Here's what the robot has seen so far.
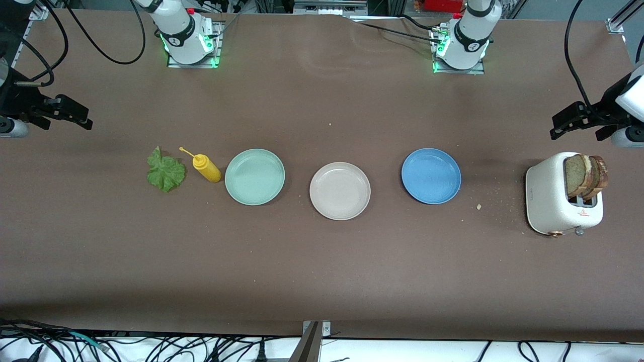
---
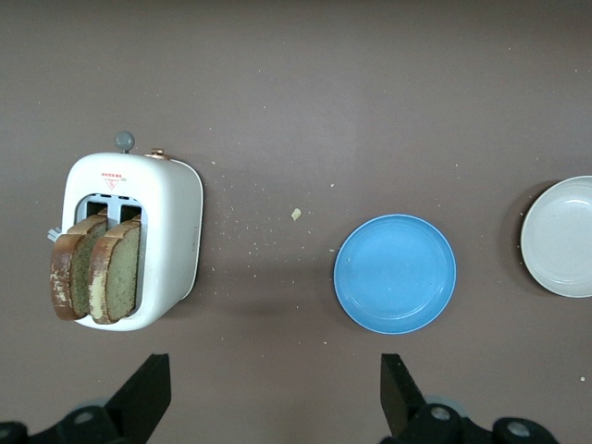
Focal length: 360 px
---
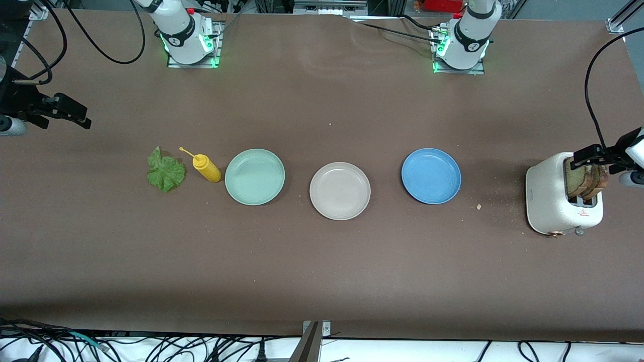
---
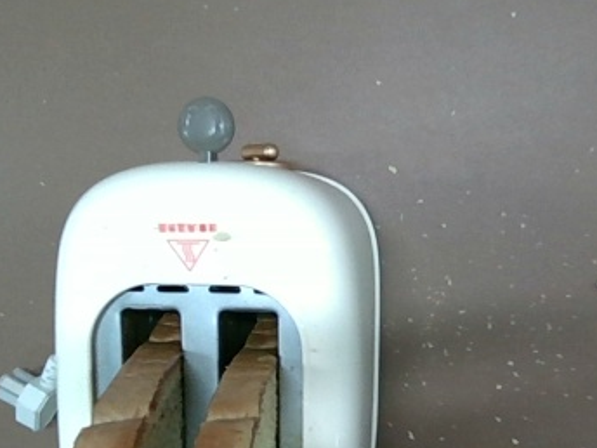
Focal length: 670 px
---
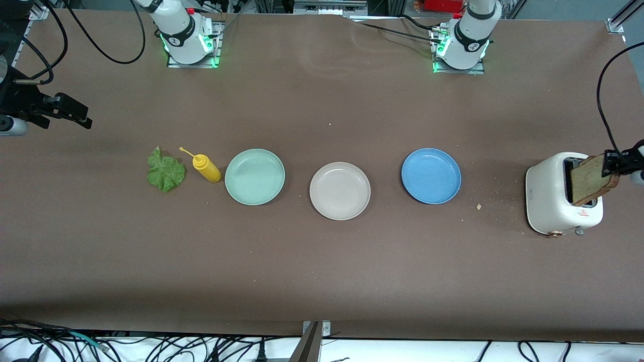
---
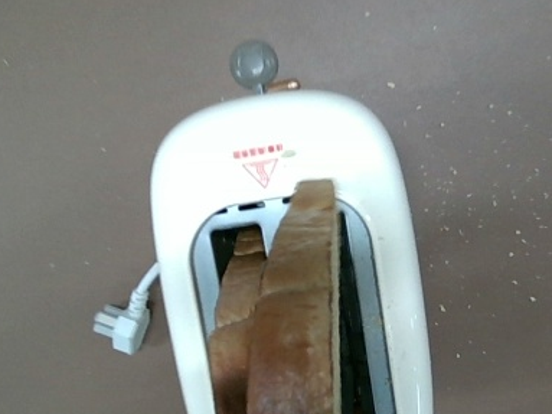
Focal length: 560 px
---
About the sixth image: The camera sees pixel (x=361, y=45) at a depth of 41 cm.
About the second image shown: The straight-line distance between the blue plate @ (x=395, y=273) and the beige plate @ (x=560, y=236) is 28 cm.
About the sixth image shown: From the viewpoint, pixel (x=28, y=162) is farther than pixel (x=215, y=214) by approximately 18 cm.
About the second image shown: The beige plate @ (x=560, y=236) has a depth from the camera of 58 cm.
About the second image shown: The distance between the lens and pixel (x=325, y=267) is 60 cm.
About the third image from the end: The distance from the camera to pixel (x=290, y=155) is 44 cm.
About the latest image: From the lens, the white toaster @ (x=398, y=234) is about 27 cm away.
